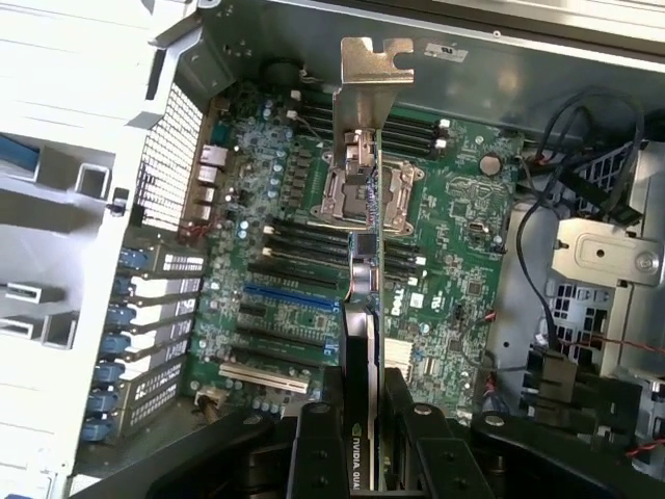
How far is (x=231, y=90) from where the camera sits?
40.9 centimetres

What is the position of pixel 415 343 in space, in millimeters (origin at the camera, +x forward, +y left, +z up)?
(399, -80, -87)

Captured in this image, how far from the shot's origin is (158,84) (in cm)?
28.0

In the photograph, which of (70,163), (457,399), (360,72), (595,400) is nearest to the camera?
(360,72)

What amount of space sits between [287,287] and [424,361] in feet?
0.497

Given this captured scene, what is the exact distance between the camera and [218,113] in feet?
1.314

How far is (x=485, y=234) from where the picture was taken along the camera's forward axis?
0.401 m

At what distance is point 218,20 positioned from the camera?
0.293m

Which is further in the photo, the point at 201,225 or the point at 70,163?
the point at 70,163

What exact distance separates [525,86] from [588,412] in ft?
0.849

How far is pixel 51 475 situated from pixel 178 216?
20.8 cm

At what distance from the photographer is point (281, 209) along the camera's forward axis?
406 millimetres

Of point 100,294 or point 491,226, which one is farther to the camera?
point 491,226

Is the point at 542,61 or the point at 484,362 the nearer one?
the point at 542,61

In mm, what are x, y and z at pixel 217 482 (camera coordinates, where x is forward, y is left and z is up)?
(96, 27, -54)

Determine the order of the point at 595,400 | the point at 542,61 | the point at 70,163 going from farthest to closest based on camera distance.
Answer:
the point at 70,163 > the point at 595,400 > the point at 542,61

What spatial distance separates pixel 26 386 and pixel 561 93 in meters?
0.581

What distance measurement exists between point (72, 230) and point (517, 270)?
1.515 ft

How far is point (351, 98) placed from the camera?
14.5cm

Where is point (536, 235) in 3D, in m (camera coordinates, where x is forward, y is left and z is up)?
(0.411, -0.205, 0.018)

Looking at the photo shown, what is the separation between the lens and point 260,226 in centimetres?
40.6

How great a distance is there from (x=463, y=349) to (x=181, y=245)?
0.921ft

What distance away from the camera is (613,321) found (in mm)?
321
